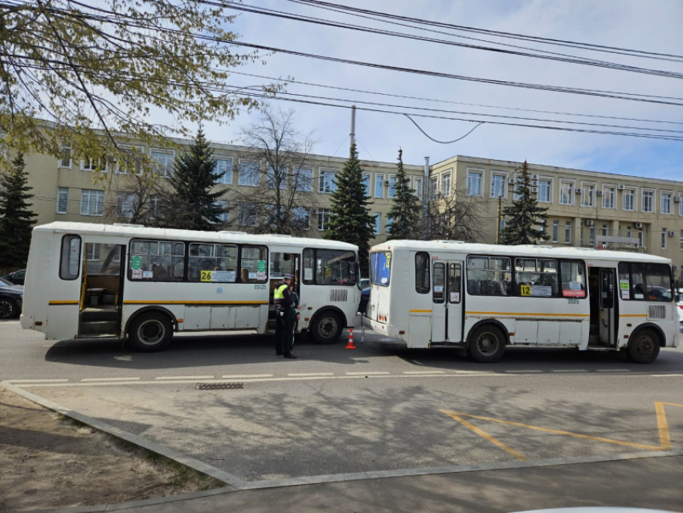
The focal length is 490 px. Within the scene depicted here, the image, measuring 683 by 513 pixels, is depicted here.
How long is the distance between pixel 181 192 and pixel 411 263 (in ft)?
82.1

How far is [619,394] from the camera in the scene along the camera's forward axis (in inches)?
357

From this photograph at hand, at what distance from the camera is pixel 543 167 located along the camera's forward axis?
4791 centimetres

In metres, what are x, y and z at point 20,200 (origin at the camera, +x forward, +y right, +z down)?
(32.62, -21.55, -3.75)

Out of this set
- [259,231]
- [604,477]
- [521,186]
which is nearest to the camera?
[604,477]

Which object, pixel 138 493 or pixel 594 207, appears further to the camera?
pixel 594 207

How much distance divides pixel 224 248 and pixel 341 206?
24.3 metres

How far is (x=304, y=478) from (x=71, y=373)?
21.6 ft

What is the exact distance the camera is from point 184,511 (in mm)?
4051

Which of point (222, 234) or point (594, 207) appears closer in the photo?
point (222, 234)

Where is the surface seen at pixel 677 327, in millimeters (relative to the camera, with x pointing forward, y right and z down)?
(12211, 8448, 1786)

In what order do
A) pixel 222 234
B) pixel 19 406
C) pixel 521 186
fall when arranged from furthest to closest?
pixel 521 186, pixel 222 234, pixel 19 406

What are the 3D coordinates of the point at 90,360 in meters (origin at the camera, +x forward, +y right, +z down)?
(10.52, -5.44, 2.25)

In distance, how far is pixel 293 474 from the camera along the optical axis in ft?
16.2

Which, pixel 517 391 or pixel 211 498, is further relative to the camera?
pixel 517 391

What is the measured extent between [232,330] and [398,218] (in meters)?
28.9

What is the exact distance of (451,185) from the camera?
45500 mm

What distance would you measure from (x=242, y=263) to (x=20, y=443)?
745 cm

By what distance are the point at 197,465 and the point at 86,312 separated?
743cm

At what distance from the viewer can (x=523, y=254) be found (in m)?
11.9

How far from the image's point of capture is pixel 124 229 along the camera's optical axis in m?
11.5

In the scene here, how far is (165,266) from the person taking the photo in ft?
38.3

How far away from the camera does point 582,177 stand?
49.4m
